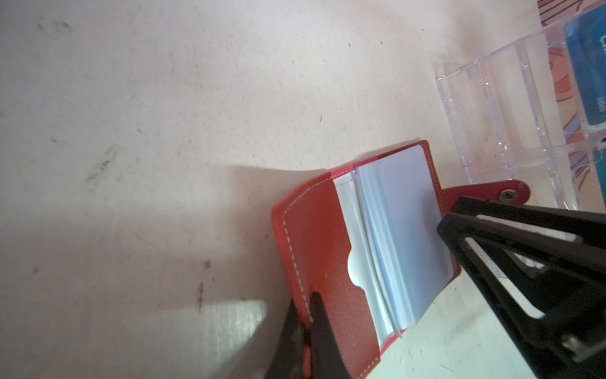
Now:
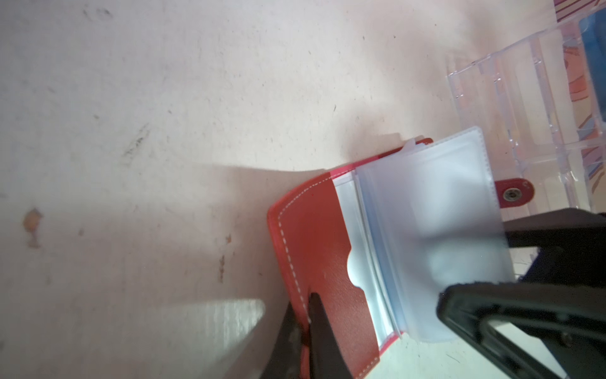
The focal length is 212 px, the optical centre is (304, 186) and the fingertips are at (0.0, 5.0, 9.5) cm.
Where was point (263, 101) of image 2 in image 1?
[244, 114]
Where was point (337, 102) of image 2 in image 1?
[323, 112]
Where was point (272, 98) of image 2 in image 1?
[253, 111]
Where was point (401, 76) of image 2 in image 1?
[389, 83]
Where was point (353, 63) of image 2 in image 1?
[339, 72]
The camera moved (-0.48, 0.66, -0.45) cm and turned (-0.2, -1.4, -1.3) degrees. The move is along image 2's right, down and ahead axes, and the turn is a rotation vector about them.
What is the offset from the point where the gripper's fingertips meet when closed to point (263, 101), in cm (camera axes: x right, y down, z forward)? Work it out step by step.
Match in image 1: (244, 114)
Lens distortion: small
Without the rotation = (244, 114) rotated by (0.2, 1.4, 1.3) degrees = (251, 112)
Shift in x = 251 - 263 = -12 px
Pixels from centre = 251 - 304 = -53 px
Depth = (focal length * move right - pixels from centre * move ahead) / shift = (212 * (-0.48) - (-53) * (-0.45)) / (-12) = (-101.76 - 23.85) / (-12) = -125.61 / (-12) = 10.5 cm
Right of the camera: about -2.0 cm
Down from the camera: about -3.9 cm
Offset = (right, down, depth) - fingertips = (-2.0, -3.9, 10.5) - (0.0, 5.0, 9.5) = (-2.0, -8.9, 1.0) cm
Between the fingers? no
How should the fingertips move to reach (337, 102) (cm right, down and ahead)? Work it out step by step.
Match in image 1: (323, 112)
Lens distortion: small
Without the rotation = (323, 112) rotated by (0.2, 1.4, 1.3) degrees = (330, 111)
Shift in y = 111 - 102 = 9 px, too small to triangulate
Depth by eye: about 11.9 cm
Right of the camera: about 1.9 cm
Down from the camera: about -4.4 cm
Offset = (right, down, depth) - fingertips = (1.9, -4.4, 11.9) - (0.0, 5.0, 9.5) = (1.9, -9.4, 2.4) cm
Between the fingers? no
